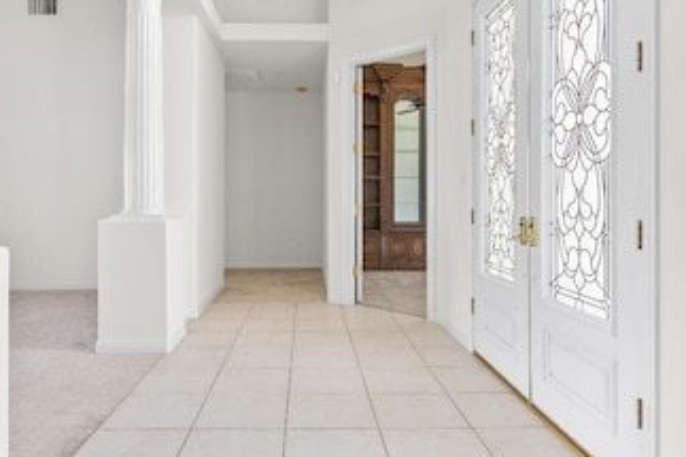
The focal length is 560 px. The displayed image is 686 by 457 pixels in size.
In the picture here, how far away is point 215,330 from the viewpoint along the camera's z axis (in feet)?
15.9

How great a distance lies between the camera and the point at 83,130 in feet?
21.8

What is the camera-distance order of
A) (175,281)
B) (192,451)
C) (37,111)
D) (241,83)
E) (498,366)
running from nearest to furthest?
(192,451), (498,366), (175,281), (37,111), (241,83)

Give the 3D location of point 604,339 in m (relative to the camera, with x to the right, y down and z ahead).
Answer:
(1.07, 0.45, 2.39)

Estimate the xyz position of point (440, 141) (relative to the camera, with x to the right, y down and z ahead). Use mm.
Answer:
(847, -780, 4930)

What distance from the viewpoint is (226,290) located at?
277 inches

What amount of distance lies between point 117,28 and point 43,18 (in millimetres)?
911

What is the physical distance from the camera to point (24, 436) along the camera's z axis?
2.71m

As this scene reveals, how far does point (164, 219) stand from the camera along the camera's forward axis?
4194 mm

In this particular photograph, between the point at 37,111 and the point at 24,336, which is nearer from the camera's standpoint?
the point at 24,336

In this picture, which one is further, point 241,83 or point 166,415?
point 241,83

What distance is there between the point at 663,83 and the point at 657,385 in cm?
105

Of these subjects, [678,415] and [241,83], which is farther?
[241,83]

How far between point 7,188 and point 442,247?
5.24m

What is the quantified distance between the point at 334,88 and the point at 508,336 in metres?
3.39

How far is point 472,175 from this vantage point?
4.17 m

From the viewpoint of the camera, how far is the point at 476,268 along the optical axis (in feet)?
13.5

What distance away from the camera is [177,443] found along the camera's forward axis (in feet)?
8.63

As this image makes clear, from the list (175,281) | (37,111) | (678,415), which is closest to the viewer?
(678,415)

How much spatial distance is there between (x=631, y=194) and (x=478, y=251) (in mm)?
1970

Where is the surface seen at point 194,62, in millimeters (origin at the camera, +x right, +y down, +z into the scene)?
(-1415, -1579, 5161)

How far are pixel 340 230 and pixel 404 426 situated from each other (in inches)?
128

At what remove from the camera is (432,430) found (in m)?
2.84
